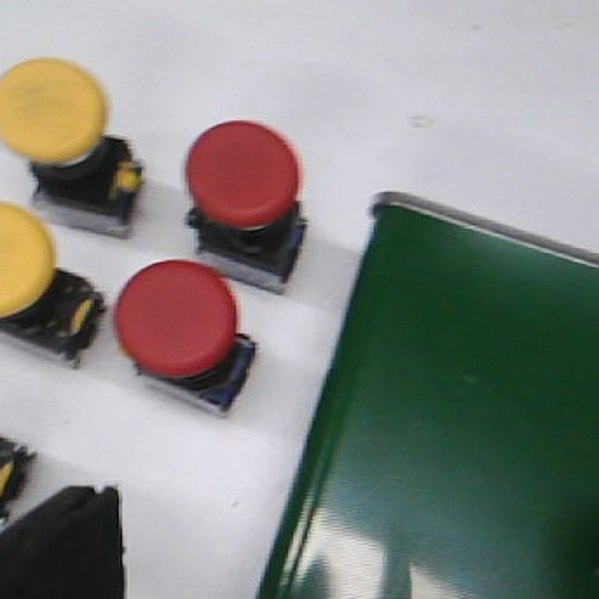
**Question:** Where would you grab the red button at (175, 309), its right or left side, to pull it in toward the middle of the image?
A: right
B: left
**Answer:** A

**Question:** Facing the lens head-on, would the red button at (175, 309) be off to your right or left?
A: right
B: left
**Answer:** A

